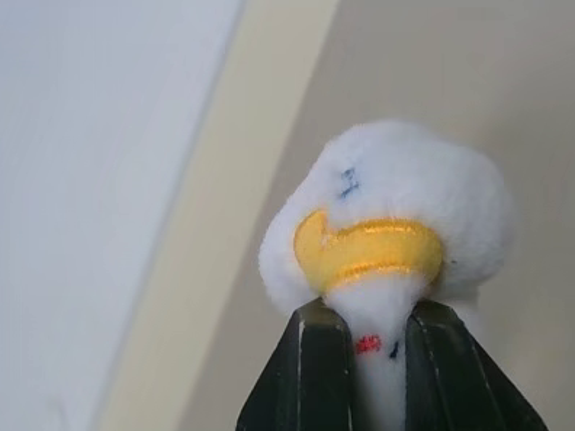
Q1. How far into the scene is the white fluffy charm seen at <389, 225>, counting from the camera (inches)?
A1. About 3.4 in from the camera.

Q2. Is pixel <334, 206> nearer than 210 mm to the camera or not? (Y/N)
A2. Y

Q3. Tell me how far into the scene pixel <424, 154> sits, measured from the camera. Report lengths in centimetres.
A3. About 9.5 cm.

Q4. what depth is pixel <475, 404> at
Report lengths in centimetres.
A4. Its depth is about 6.5 cm.

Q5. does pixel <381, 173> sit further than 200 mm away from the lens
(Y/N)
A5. N

